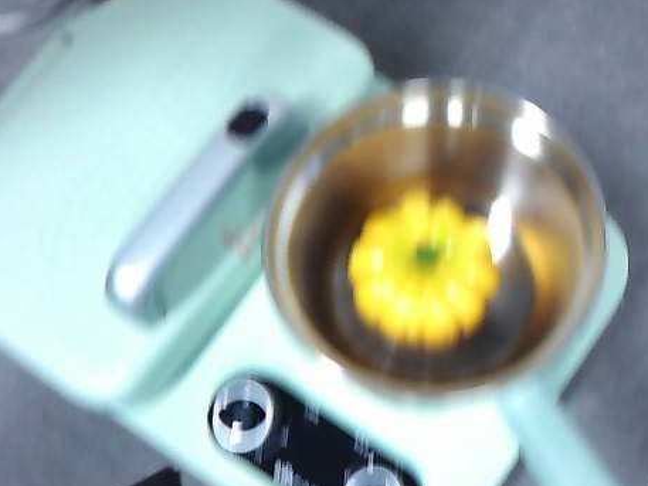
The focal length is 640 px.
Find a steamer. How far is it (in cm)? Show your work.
Location: (332, 301)
Opposite edges: (419, 404), (591, 172)
Apparent size = sqrt((591 - 419)^2 + (404 - 172)^2) = 289 px
Real size ≈ 12.7 cm
Distance = focal length * real size / apparent size = 640 * 12.7 / 289 = 28.1 cm
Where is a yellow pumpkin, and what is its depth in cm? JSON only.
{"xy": [423, 269], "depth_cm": 31.2}
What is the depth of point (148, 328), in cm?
33.5
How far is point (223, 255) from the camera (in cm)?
34.2
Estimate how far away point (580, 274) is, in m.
0.28
